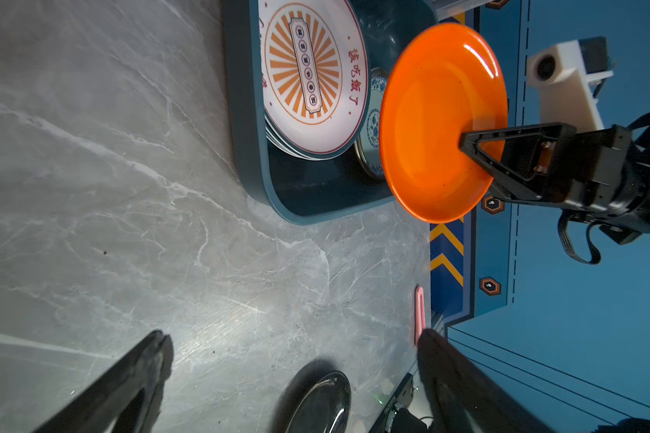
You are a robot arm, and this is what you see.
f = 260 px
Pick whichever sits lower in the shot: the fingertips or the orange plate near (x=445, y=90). the fingertips
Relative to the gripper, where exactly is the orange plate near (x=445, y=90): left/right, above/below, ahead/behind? 138 mm to the right, 64 mm up, 182 mm forward
